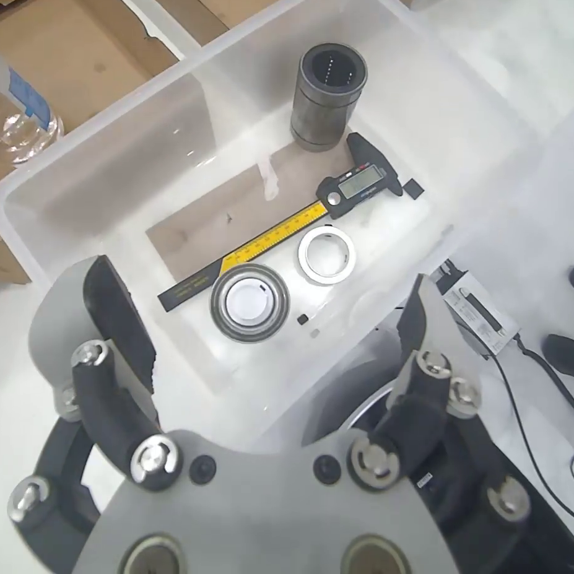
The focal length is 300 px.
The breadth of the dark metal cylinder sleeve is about 4.7 cm.
